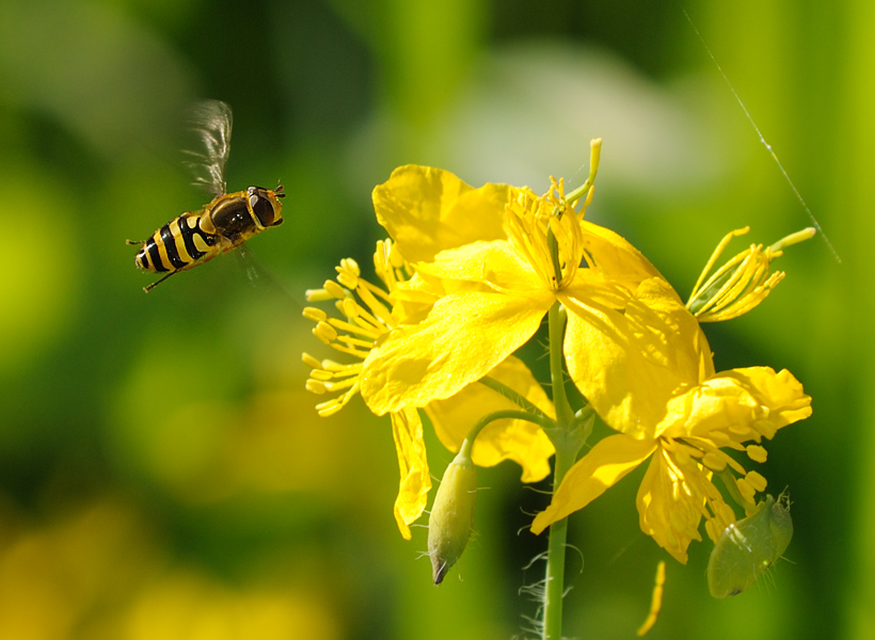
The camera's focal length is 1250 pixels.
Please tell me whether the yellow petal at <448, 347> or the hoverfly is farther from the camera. Farther: the hoverfly
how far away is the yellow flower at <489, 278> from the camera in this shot Around 3 inches.
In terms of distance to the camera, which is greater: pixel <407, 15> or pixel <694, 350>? I think pixel <407, 15>.
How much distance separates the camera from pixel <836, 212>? I'd estimate 4 inches.
